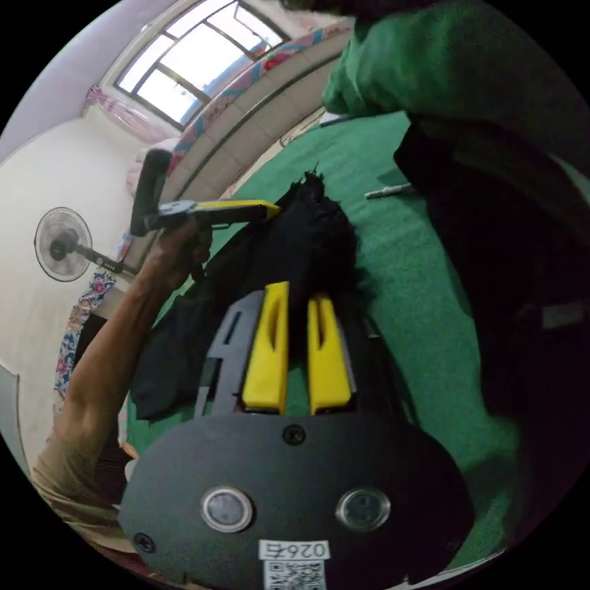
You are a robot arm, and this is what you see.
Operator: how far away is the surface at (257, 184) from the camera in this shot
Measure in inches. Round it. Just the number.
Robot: 18
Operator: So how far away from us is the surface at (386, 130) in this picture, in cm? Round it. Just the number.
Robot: 23
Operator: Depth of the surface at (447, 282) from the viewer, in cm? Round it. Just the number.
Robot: 12
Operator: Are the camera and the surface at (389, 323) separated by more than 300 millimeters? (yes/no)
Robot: no
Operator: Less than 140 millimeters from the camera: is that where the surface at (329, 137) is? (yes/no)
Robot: no
